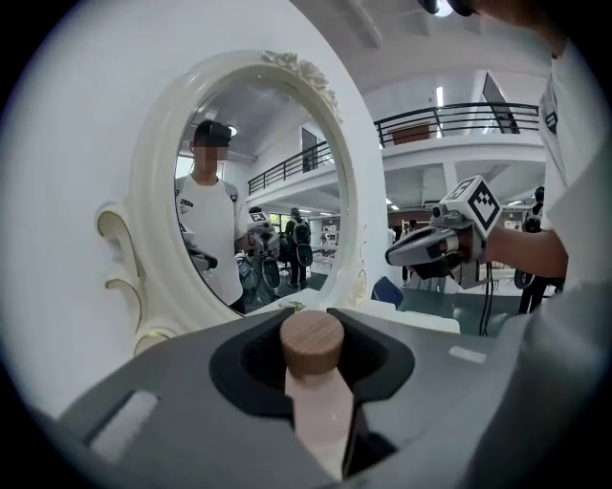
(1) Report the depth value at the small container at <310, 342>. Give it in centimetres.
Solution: Approximately 6.6cm.
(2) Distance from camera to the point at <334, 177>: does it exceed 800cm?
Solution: Nope.
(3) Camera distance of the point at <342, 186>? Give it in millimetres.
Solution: Its depth is about 471mm.
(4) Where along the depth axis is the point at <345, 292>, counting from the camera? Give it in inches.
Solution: Somewhere near 17.1in.
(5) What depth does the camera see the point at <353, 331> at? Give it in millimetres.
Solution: It's roughly 66mm from the lens.
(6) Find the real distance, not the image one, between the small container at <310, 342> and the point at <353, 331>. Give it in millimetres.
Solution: That's roughly 23mm.
